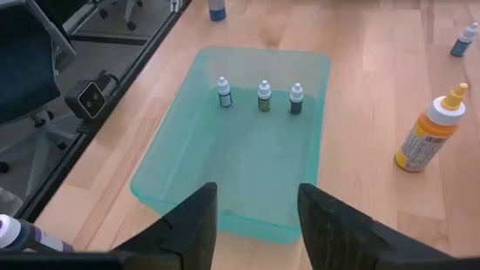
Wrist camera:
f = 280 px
- Guess how far the orange-topped bottle is from the lens. I need it in inches.
- 10.8 inches
- What's the distance from my viewpoint to the green tray in inches?
- 15.1 inches
- length the orange-topped bottle please
I need it in inches.
- 4.3 inches
- The white label seen at <420, 147> is how far from the camera in inches?
- 11.8 inches
